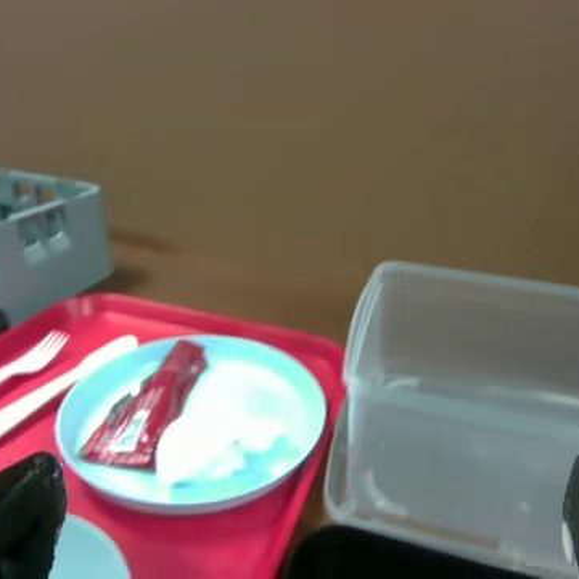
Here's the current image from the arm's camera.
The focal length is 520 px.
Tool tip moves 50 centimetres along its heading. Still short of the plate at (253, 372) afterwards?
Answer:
No.
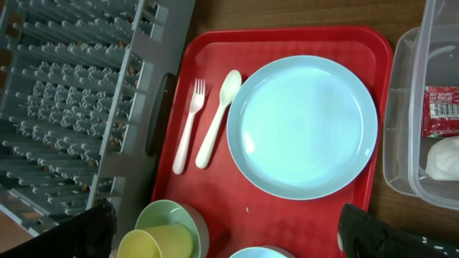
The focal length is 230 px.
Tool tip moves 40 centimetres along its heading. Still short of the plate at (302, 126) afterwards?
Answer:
No.
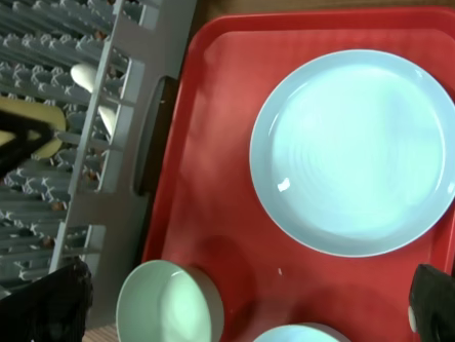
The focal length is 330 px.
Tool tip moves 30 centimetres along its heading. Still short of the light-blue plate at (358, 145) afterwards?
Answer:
No.
